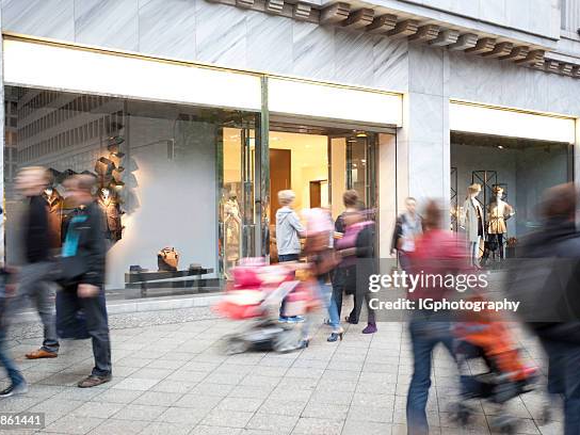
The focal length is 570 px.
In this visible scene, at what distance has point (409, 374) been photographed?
610 centimetres

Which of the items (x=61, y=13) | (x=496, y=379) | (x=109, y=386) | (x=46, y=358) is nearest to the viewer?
(x=496, y=379)

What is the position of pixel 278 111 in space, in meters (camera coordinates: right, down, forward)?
(-0.20, -1.91, 10.32)

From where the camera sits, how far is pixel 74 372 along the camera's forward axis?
6132mm

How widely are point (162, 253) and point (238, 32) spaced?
4.17m

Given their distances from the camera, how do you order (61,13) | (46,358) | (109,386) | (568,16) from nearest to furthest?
(109,386) → (46,358) → (61,13) → (568,16)

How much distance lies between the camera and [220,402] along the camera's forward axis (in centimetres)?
522

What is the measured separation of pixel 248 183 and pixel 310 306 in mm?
3898

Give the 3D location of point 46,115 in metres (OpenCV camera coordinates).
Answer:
(-3.80, -1.59, 8.98)

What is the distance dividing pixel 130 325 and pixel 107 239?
227cm

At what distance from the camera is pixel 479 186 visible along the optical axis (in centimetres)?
1359

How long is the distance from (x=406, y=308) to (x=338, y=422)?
1152 millimetres

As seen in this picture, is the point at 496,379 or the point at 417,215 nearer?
the point at 496,379

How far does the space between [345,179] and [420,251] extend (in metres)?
8.88

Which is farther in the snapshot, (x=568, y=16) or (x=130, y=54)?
(x=568, y=16)

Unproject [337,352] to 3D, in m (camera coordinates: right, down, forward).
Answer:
(0.59, 1.68, 7.10)

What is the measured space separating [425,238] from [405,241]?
16.0 feet

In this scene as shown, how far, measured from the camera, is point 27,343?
7.46 m

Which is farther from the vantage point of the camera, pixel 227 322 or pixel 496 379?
pixel 227 322

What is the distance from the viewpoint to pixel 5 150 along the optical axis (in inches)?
316

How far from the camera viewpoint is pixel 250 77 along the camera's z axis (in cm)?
990

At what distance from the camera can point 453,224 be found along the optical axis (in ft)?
45.2

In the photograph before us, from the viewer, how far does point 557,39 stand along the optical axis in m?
13.1
